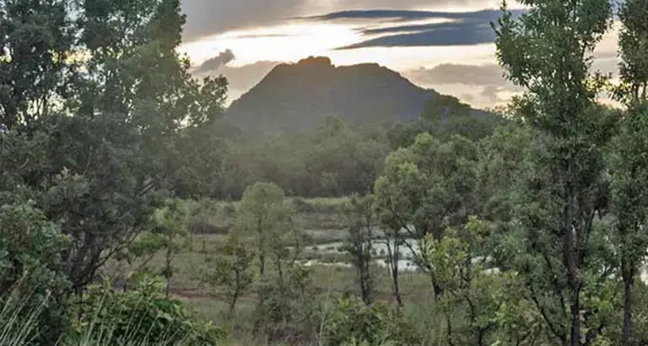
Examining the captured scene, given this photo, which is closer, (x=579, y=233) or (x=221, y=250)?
(x=579, y=233)

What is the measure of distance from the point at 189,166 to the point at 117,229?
8.38 feet

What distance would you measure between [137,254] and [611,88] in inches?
591

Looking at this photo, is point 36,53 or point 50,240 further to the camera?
point 36,53

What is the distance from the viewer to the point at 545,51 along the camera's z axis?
32.2 ft

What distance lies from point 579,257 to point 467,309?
5533 millimetres

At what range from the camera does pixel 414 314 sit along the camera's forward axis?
21.0 m

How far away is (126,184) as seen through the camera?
15.3 metres

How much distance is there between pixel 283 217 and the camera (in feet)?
106

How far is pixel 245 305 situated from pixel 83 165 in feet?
46.6

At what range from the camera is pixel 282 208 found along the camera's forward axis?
32344 millimetres

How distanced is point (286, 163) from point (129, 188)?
2243 inches

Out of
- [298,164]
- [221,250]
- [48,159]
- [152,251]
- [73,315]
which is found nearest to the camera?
[73,315]

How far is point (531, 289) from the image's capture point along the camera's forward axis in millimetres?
11500

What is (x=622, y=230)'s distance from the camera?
9.79 m

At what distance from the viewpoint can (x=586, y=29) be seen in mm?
10047

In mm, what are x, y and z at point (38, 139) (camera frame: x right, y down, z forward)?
(-5812, -678, 13508)

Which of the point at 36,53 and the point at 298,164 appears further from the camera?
the point at 298,164

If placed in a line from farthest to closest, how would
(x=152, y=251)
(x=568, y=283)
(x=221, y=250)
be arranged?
(x=221, y=250) → (x=152, y=251) → (x=568, y=283)

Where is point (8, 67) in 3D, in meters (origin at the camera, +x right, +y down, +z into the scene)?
(-6.76, -2.27, 14.23)

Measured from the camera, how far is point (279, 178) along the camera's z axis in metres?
70.3

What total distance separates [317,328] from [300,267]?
4496 millimetres

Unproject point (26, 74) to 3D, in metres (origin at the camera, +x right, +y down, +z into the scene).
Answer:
(-6.55, -2.16, 14.62)
